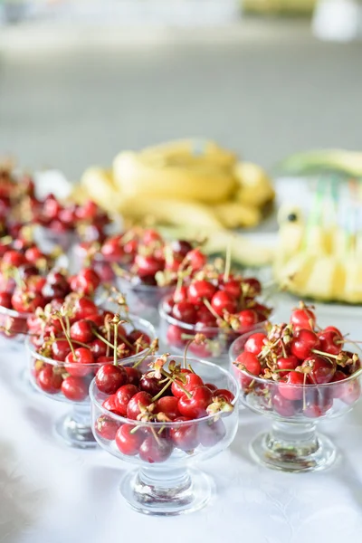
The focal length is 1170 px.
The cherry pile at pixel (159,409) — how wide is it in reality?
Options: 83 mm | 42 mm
83 mm
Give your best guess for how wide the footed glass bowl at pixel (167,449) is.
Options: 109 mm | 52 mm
109 mm
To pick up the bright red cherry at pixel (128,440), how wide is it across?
21 mm
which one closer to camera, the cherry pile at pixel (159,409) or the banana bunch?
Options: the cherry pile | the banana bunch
the cherry pile
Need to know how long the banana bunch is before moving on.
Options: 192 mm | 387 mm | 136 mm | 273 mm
273 mm
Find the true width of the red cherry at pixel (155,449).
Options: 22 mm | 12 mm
22 mm
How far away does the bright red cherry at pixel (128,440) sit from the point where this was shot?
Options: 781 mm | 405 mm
781 mm
